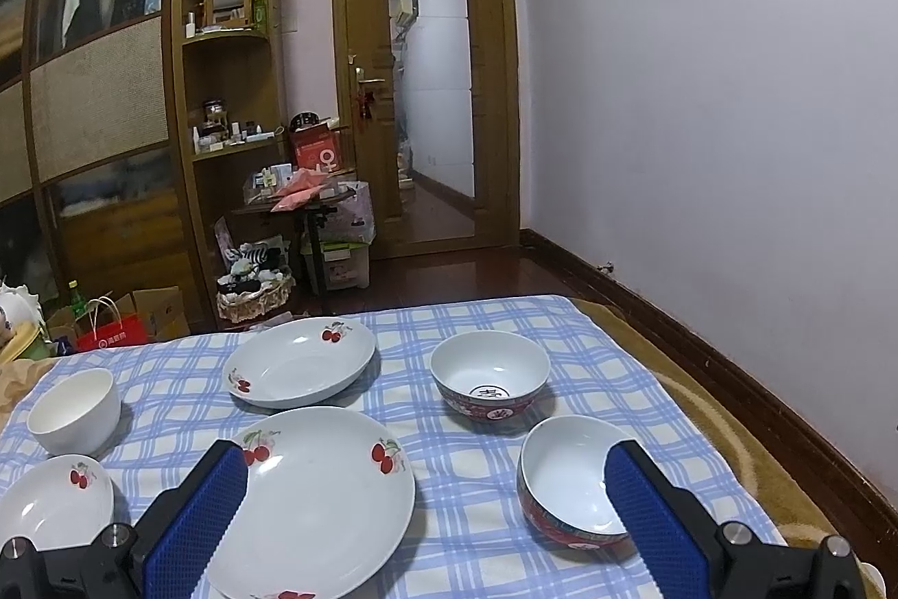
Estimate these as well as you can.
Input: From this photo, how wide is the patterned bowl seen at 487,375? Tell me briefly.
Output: Something like 4.3 inches.
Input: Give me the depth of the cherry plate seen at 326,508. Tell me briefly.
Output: 11.8 inches.
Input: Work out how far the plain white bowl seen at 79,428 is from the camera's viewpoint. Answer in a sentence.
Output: The camera is 12.6 inches from the plain white bowl seen at 79,428.
